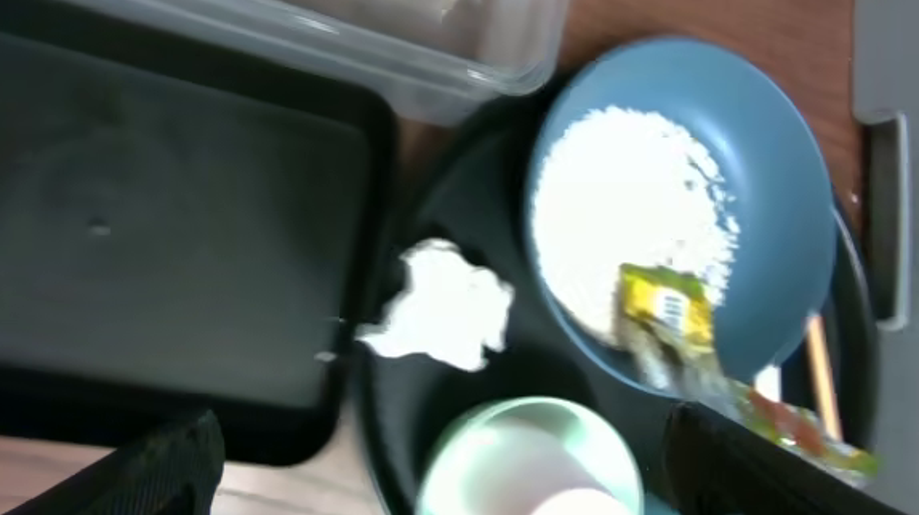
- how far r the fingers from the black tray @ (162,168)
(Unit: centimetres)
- 23.8 centimeters
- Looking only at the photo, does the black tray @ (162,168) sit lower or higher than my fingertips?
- higher
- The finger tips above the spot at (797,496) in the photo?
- yes
